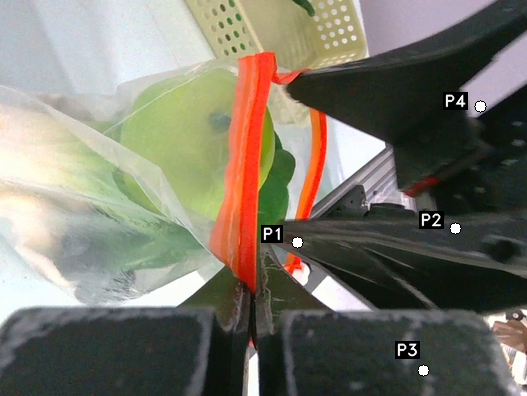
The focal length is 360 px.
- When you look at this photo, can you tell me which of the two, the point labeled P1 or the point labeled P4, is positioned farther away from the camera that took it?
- the point labeled P4
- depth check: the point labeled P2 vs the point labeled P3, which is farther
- the point labeled P2
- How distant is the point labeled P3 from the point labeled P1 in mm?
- approx. 109 mm
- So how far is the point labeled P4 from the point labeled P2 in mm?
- approx. 689 mm
